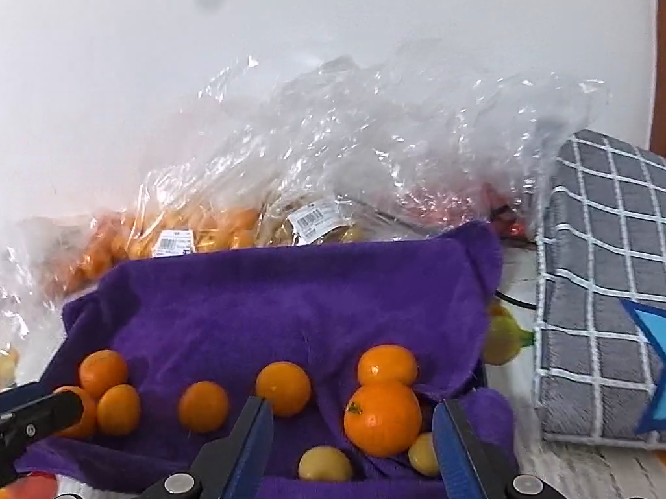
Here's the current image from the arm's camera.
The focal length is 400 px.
**Turning the picture 90 degrees anticlockwise into portrait, which half would hold the purple towel at column 211, row 316, the top or bottom?**
bottom

**Which side edge, right or left, could the purple towel at column 211, row 316 reach with the shorter sideways trip?**
left

